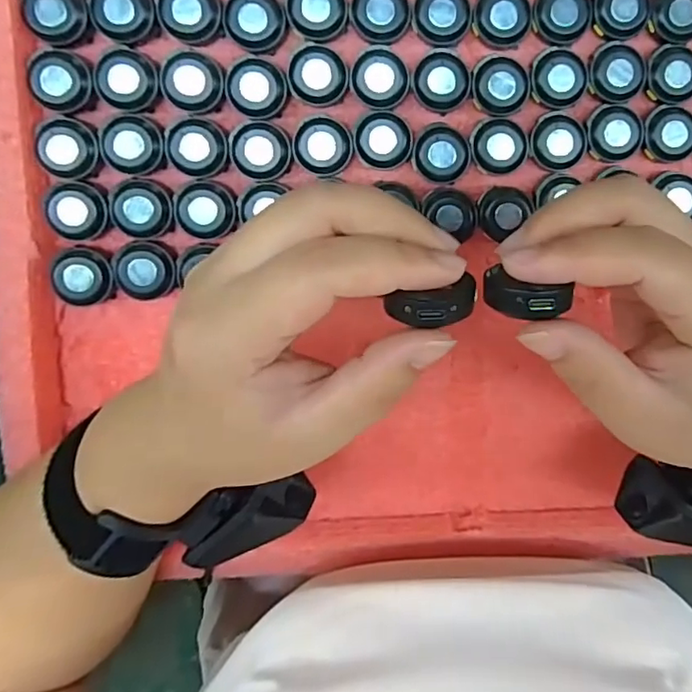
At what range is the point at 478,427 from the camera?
0.317 meters

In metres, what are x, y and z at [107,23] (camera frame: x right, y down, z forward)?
(-0.111, -0.153, 0.265)

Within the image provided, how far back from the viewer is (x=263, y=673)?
10.42 inches

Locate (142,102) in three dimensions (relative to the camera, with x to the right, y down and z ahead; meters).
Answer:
(-0.097, -0.120, 0.278)

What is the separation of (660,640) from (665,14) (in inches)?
11.42

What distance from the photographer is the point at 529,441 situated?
0.315 meters

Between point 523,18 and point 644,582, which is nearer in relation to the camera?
point 523,18

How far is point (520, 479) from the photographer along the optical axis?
32.2cm

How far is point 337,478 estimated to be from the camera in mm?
332

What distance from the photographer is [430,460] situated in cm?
32.6

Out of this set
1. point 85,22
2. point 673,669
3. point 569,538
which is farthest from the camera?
point 569,538

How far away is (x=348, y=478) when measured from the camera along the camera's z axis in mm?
332

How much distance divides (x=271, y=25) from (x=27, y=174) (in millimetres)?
136

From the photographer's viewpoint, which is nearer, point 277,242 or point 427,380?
point 277,242

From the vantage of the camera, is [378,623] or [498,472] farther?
[498,472]

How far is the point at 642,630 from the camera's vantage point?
0.816ft

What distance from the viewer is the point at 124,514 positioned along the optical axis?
0.241 m

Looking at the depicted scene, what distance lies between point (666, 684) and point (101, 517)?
227mm

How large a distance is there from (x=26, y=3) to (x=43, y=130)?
0.058m

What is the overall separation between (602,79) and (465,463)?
220 mm

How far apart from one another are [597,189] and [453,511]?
0.220 m

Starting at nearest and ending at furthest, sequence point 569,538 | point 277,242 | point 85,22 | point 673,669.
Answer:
1. point 277,242
2. point 673,669
3. point 85,22
4. point 569,538

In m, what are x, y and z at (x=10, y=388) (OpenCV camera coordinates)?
(-0.158, 0.016, 0.317)
